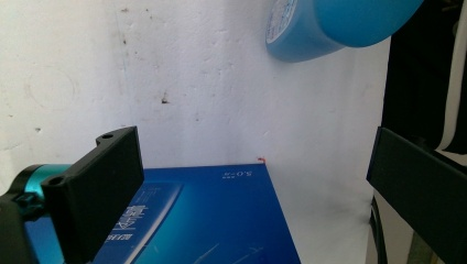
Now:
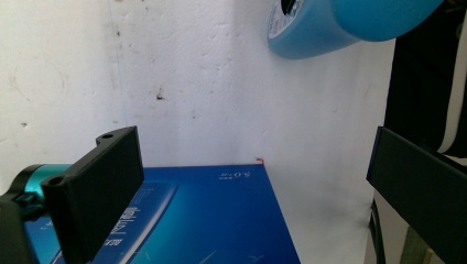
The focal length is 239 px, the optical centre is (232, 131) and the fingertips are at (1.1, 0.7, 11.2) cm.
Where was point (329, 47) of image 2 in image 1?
[320, 52]
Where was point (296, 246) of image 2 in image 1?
[294, 240]
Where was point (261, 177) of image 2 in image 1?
[263, 176]
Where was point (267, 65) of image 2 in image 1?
[266, 68]
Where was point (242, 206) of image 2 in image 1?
[244, 203]
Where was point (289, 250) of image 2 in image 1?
[287, 242]
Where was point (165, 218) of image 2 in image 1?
[172, 215]
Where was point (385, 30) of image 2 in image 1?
[367, 36]
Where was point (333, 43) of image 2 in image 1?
[322, 48]
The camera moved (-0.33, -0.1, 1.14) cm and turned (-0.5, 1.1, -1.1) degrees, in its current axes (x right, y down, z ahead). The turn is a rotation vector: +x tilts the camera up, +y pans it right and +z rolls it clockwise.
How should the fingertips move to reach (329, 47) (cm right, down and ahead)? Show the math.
Same point in image 1: (320, 52)
Lens distortion: small, but the point shifts too little to triangulate reliably
Depth ≈ 14.6 cm
Right of the camera = (x - centre x) * depth / focal length = (329 - 232) * 14.6 / 239 = 5.9 cm
Down from the camera = (y - centre y) * depth / focal length = (47 - 131) * 14.6 / 239 = -5.1 cm
From the fingertips = (right, down, depth) - fingertips = (5.9, -5.1, 14.6) - (1.1, 0.7, 11.2) = (4.8, -5.8, 3.4) cm
Would closing now pinch that exact spot? no
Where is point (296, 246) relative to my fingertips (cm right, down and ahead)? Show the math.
Same point in image 1: (294, 240)
Lens distortion: small
Without the rotation = (294, 240) rotated by (0.5, -1.1, 1.1) degrees = (287, 238)
Disparity in x = 287 - 296 = -9 px, too small to triangulate
Depth ≈ 31.2 cm
Right of the camera ≈ 8.5 cm
Down from the camera ≈ 15.2 cm
From the fingertips = (right, down, depth) - fingertips = (8.5, 15.2, 31.2) - (1.1, 0.7, 11.2) = (7.4, 14.5, 20.0) cm
Would closing now pinch that exact spot? no
